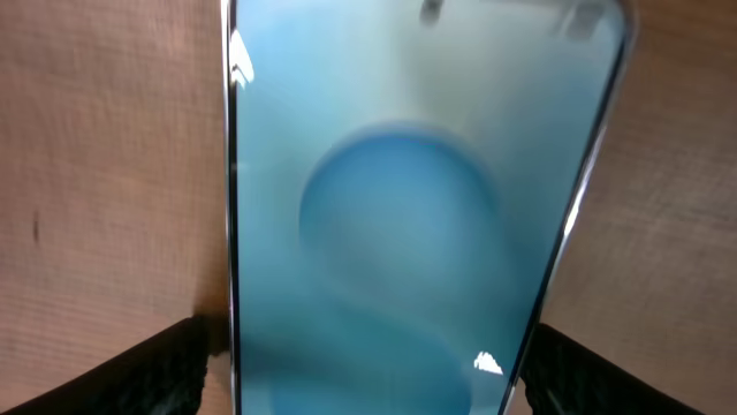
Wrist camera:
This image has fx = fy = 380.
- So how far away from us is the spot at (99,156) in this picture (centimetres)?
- It's about 8.3cm away.
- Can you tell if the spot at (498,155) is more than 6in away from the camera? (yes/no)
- no
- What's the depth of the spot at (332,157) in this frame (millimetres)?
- That's 76mm.
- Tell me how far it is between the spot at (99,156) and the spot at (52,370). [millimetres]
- Best guess: 67mm.
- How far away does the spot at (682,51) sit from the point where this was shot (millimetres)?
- It's roughly 76mm from the lens.
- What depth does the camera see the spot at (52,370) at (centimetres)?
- Depth: 10.3cm.
